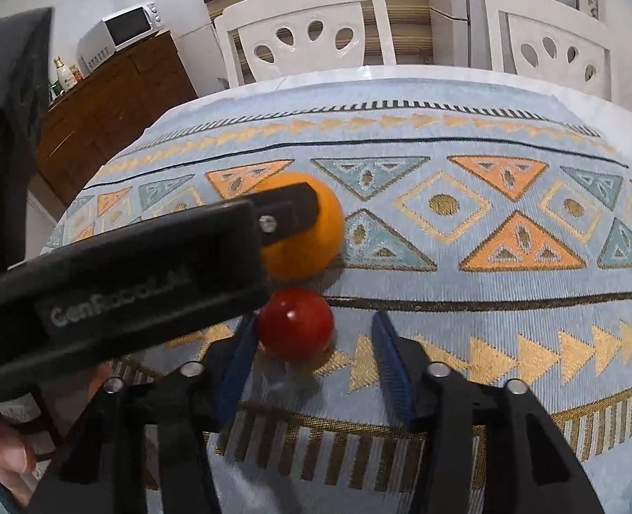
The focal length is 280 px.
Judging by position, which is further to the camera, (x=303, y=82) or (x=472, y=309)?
(x=303, y=82)

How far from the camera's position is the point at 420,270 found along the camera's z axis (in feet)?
0.447

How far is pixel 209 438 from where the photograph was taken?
10.7 cm

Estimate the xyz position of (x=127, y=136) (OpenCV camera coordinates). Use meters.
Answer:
(-0.936, -0.589, 1.041)

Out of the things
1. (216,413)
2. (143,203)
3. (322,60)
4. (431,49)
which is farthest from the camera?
(431,49)

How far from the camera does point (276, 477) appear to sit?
9.3 cm

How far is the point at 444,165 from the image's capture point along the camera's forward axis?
0.556 ft

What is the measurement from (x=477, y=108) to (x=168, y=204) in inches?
12.30

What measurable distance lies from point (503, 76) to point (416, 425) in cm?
46.8

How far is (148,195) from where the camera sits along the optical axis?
23.9cm

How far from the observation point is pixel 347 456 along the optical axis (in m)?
0.094

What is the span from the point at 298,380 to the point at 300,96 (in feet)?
1.044

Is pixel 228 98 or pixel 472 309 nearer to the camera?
pixel 472 309

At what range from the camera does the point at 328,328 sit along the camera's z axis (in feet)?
0.370

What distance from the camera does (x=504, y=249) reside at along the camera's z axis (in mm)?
128

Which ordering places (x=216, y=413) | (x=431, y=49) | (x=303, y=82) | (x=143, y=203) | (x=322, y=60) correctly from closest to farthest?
(x=216, y=413) < (x=143, y=203) < (x=303, y=82) < (x=322, y=60) < (x=431, y=49)

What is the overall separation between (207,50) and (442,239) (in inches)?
76.86

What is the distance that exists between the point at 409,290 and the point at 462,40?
102.1cm

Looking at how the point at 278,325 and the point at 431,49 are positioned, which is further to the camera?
the point at 431,49

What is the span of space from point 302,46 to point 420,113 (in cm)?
41.3

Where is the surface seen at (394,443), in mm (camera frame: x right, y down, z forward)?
(33, 78, 93)

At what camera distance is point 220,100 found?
39.4 cm

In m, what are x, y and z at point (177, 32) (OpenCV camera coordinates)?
(-0.918, -1.475, 1.199)
